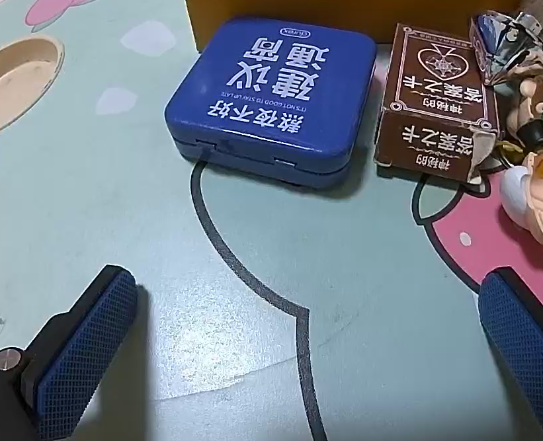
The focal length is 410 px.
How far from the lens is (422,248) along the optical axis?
121mm

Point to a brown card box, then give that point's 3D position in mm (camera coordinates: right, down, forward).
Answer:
(434, 123), at (51, -30, 118)

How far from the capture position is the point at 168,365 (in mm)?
110

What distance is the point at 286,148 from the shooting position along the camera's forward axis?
120 mm

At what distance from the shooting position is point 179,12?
7.52 inches

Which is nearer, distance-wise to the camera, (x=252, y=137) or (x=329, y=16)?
(x=252, y=137)

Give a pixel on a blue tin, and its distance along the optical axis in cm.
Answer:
(272,103), 12.5 cm

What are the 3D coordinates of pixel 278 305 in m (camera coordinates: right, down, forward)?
(0.002, 0.025, 0.116)

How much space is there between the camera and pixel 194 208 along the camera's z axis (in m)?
0.13

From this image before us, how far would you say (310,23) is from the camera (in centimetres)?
15.6

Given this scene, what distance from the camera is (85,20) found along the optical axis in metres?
0.20

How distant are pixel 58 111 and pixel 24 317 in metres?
0.09

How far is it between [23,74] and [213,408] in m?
0.20

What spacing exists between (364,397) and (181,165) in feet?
0.32

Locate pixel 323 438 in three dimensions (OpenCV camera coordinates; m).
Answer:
(0.012, 0.059, 0.097)

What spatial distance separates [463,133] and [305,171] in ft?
0.17

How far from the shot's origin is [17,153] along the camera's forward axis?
0.15m

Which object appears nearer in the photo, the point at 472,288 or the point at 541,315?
the point at 541,315

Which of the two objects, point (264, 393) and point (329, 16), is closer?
point (264, 393)
